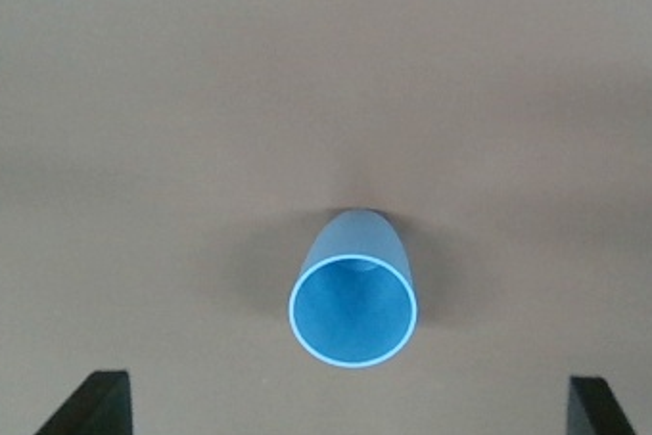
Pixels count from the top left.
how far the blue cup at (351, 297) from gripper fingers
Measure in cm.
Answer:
roughly 38.1 centimetres
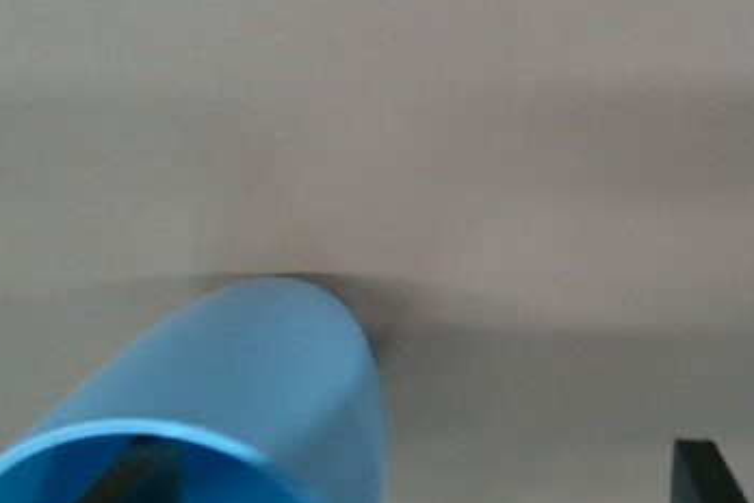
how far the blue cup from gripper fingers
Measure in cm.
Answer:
roughly 4.2 centimetres
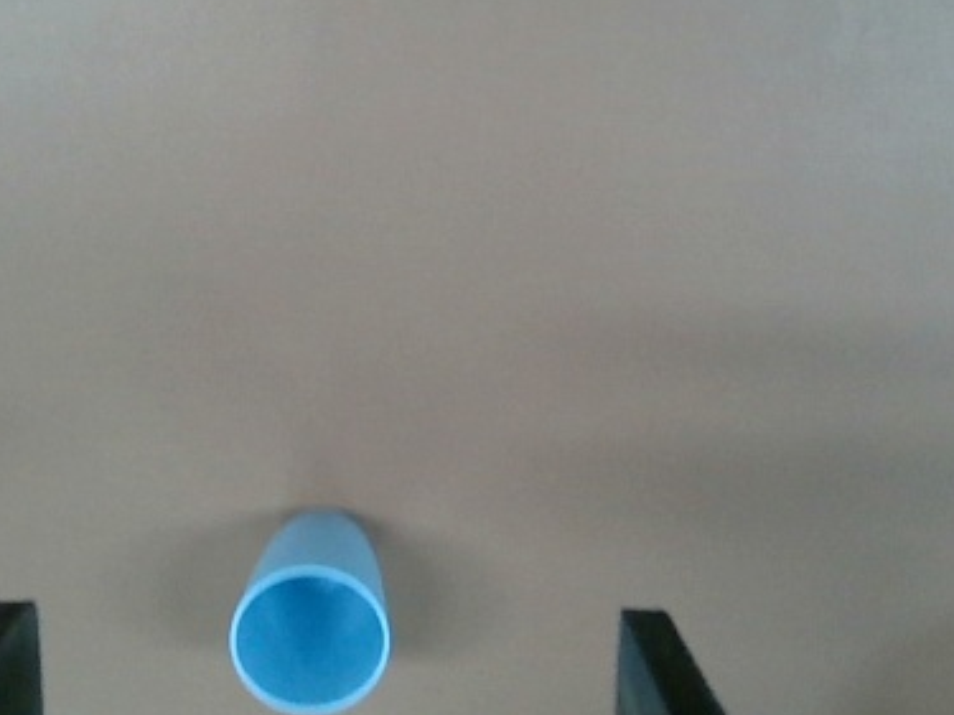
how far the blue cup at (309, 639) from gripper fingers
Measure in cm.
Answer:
roughly 41.3 centimetres
